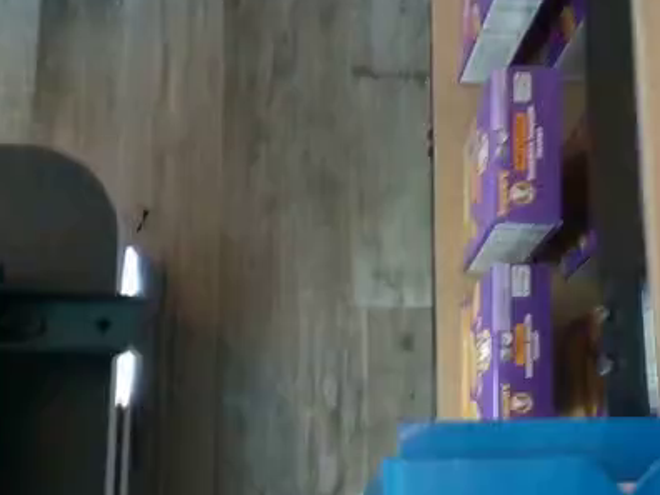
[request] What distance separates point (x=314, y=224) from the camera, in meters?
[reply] 1.071m
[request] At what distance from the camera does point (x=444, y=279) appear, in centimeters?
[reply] 99.6cm
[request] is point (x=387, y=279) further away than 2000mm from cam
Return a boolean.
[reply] False
